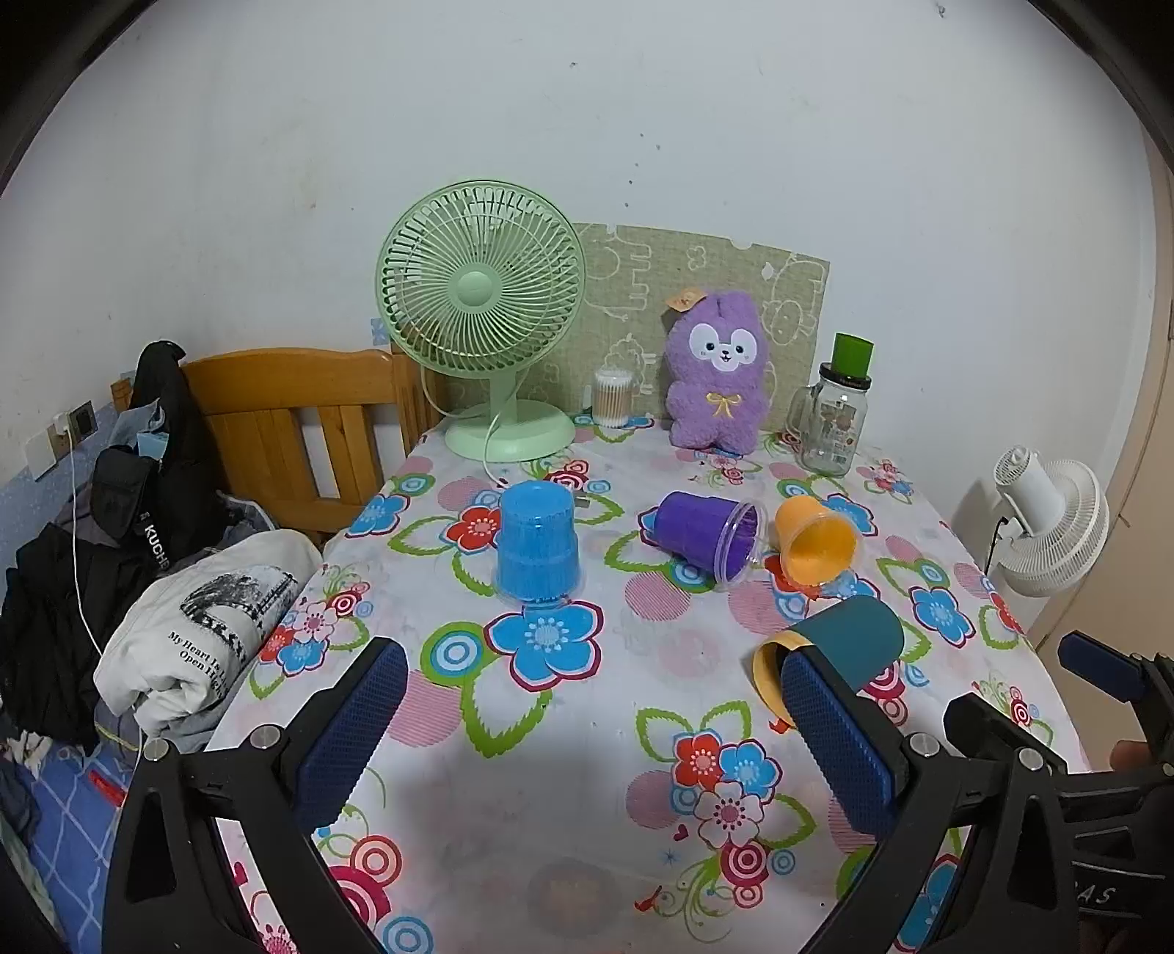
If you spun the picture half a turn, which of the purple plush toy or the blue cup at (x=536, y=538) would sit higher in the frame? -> the blue cup
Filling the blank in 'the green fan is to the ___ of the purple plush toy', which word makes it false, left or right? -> right
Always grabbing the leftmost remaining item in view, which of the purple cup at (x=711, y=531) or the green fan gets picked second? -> the purple cup
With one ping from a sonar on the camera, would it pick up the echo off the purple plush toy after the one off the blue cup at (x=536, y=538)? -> yes
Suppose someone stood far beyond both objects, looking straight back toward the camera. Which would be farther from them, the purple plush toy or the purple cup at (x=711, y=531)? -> the purple cup
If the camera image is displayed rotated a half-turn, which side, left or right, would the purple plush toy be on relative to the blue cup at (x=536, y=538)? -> left
